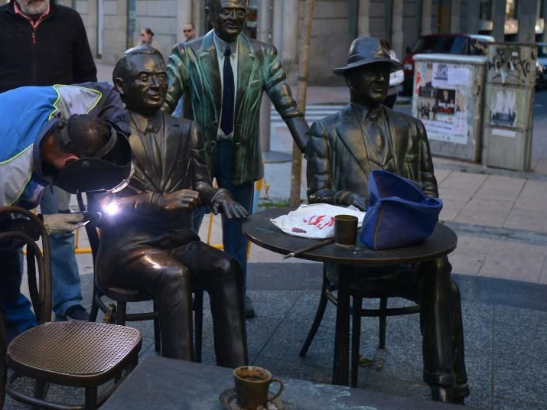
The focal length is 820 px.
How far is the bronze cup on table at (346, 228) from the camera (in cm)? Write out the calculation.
Edge pixels: (346, 214), (346, 246)
Actual size ≈ 12.4 cm
Size in the image = 246 - 214 = 32 px
Distance = focal length × actual size / size in the image = 820 × 12.4 / 32 = 317.8 cm
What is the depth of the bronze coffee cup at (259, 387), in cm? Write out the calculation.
Edge pixels: (234, 387), (283, 387)
Actual size ≈ 12.8 cm
Size in the image = 283 - 234 = 49 px
Distance = focal length × actual size / size in the image = 820 × 12.8 / 49 = 214.2 cm
